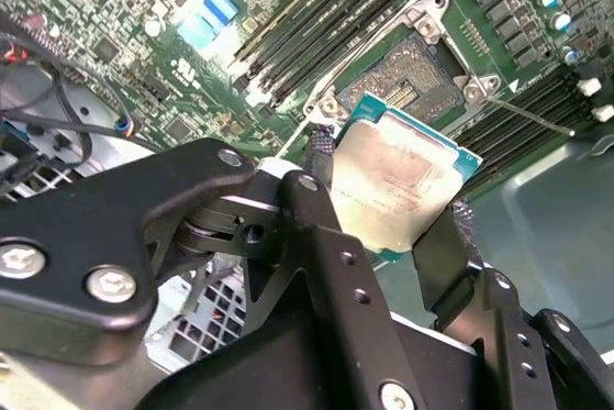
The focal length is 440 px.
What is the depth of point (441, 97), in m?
0.258
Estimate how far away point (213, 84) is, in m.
0.260
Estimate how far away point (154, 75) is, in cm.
25.8
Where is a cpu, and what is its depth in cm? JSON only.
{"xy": [402, 180], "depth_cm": 14.3}
